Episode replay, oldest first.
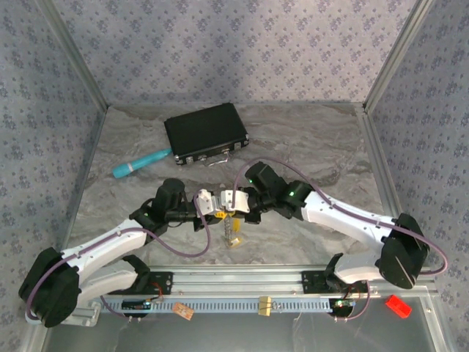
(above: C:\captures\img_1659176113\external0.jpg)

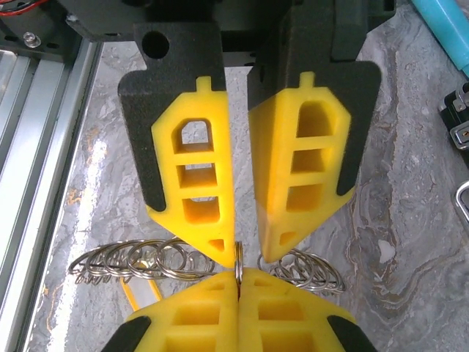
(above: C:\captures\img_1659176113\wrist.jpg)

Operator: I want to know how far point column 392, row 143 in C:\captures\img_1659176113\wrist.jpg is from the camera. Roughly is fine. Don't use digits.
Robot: three hundred eleven millimetres
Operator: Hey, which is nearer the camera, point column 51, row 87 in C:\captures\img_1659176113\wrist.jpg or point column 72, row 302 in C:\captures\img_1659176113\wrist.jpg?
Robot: point column 72, row 302 in C:\captures\img_1659176113\wrist.jpg
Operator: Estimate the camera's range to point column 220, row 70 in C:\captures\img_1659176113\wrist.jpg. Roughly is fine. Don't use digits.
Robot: sixty-eight millimetres
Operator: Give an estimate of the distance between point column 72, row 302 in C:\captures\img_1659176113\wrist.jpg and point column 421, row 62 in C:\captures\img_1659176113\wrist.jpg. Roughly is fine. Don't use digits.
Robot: four hundred fifty-three millimetres
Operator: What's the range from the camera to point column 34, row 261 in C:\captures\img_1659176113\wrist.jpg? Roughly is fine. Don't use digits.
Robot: two hundred seventeen millimetres
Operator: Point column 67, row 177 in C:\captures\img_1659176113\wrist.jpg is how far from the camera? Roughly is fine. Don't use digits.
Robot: two hundred forty millimetres
